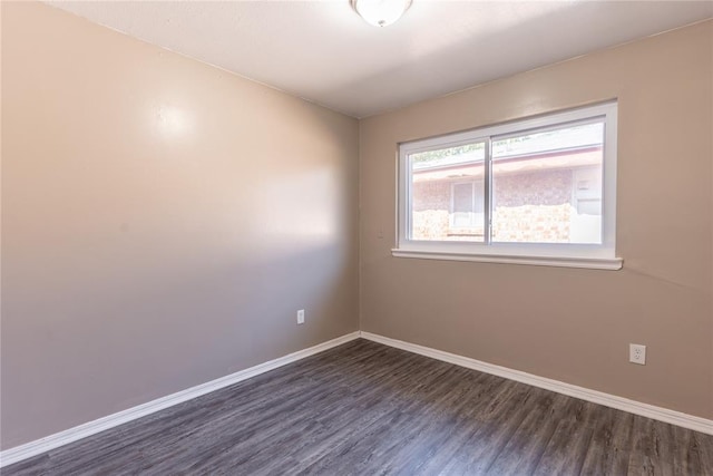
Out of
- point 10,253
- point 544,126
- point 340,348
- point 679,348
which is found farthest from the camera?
point 340,348

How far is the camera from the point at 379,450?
6.07ft

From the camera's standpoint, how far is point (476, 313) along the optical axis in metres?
2.91

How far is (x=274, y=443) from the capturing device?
6.28 ft

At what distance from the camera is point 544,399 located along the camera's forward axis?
2373 mm

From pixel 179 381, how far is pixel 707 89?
12.1 ft

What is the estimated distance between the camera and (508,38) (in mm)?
2141

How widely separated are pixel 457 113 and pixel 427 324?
1.91 metres

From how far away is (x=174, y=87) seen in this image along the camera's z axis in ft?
7.49

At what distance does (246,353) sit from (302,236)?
108 centimetres

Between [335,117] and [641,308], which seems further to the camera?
[335,117]

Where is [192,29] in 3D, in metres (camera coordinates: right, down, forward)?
(-0.96, -1.22, 2.03)

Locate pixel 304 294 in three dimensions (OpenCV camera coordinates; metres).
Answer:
(-0.48, 0.52, 3.17)

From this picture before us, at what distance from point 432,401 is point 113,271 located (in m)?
2.19

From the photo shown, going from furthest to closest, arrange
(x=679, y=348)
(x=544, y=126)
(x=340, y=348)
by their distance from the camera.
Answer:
(x=340, y=348) > (x=544, y=126) > (x=679, y=348)

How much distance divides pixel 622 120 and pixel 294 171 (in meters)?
2.41

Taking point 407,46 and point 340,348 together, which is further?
point 340,348

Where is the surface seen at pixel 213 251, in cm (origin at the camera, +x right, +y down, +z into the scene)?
(-104, 10, 250)

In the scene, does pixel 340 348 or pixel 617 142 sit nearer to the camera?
pixel 617 142

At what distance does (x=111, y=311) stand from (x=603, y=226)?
3174 millimetres

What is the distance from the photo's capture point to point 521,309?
8.73 feet

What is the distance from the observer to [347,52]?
230 cm

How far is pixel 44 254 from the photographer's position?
1.81 meters
